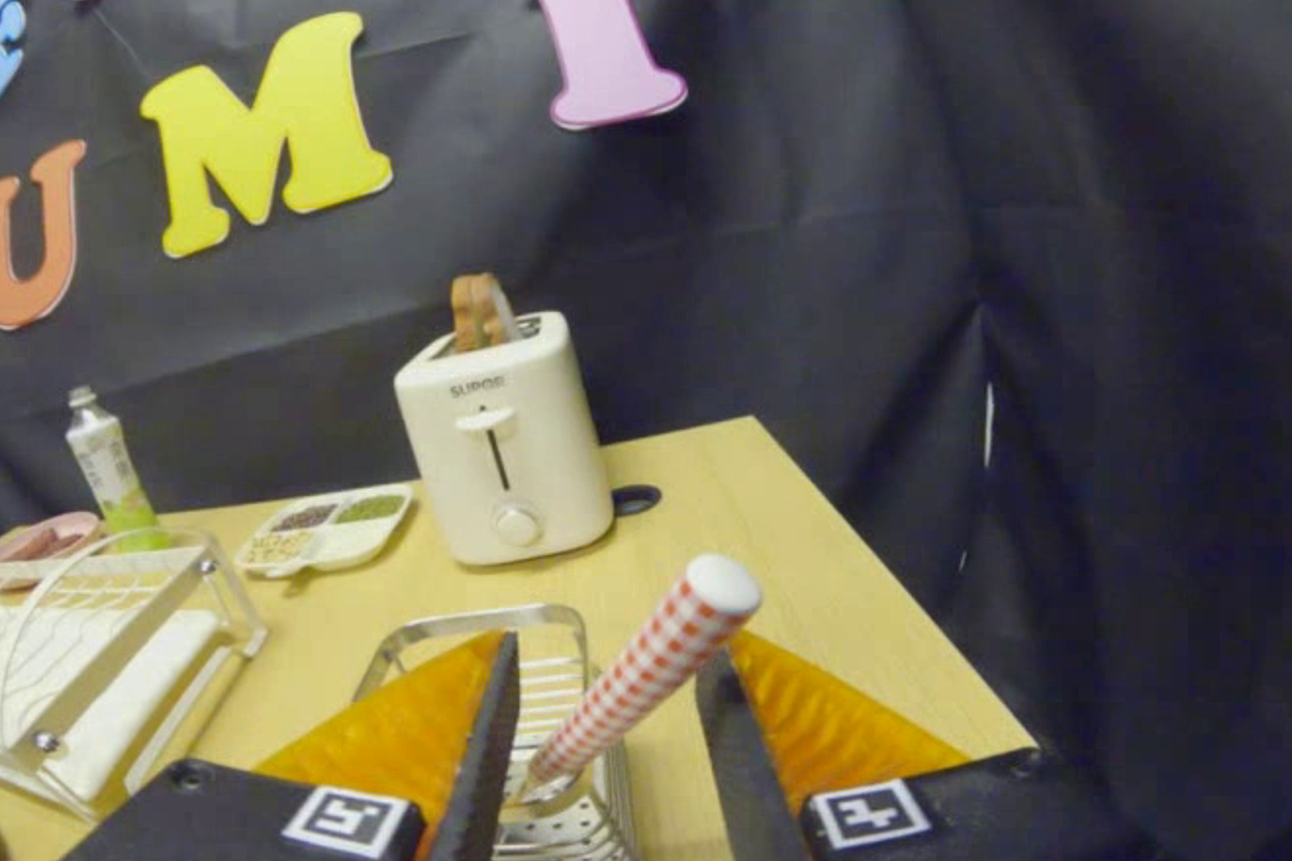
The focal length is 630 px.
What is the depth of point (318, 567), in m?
0.436
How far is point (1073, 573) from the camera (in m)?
0.539
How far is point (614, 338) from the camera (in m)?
0.694
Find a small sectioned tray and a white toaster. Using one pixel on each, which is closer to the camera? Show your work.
Small sectioned tray: at (326, 532), depth ≈ 48.7 cm
White toaster: at (491, 399), depth ≈ 37.4 cm
Compare the depths: 37.4 < 48.7
Closer: white toaster
